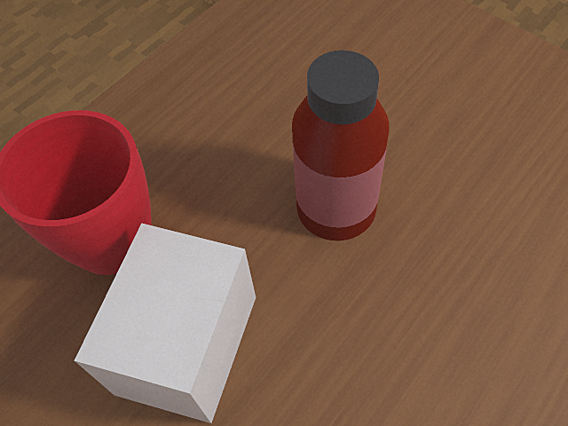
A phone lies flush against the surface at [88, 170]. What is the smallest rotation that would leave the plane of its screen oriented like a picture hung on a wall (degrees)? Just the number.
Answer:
10
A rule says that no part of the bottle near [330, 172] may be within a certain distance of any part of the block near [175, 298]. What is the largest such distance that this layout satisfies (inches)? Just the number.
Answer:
2
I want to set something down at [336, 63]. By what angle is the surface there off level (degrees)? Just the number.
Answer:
0
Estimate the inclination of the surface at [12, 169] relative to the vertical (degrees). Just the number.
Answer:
2
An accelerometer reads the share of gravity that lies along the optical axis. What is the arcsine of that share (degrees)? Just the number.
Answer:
59
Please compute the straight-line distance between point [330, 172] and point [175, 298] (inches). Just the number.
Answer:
3
